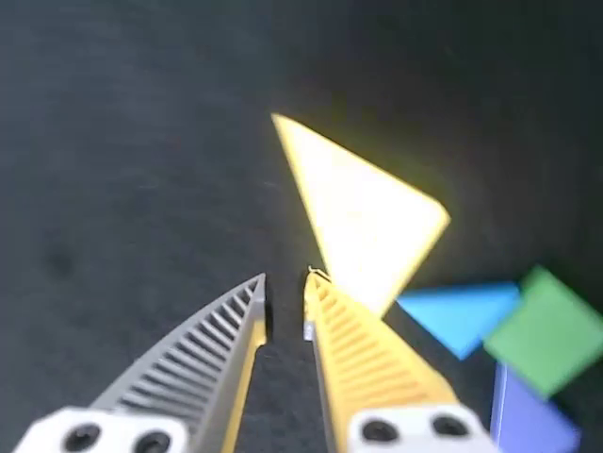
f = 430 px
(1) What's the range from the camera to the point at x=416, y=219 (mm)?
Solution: 165 millimetres
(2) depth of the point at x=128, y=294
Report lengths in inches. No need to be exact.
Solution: 8 inches
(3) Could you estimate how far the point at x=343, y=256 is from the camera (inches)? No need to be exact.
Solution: 7 inches
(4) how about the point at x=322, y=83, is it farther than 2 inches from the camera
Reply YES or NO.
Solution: YES
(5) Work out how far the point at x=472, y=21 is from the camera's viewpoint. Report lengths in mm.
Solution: 142 millimetres
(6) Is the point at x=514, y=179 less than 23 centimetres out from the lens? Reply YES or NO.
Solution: YES
